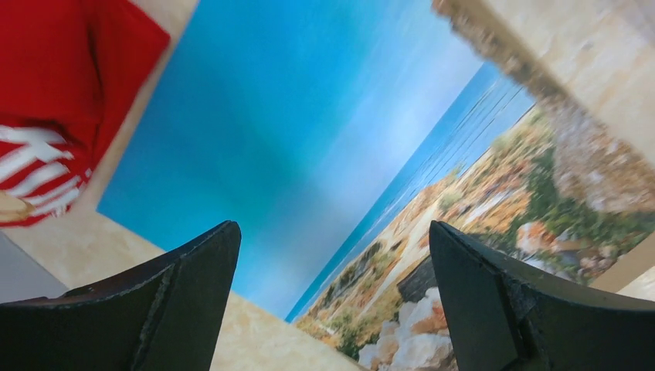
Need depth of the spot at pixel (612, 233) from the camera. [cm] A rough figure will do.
Around 28 centimetres.
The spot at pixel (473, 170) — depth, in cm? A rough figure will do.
Around 27 centimetres.
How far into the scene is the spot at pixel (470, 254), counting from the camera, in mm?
Around 104 millimetres.
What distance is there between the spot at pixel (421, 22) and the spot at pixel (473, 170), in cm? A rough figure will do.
Around 12 centimetres.
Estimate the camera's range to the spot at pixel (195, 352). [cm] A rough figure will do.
Around 10 centimetres.
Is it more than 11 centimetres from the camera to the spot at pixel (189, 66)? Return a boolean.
True
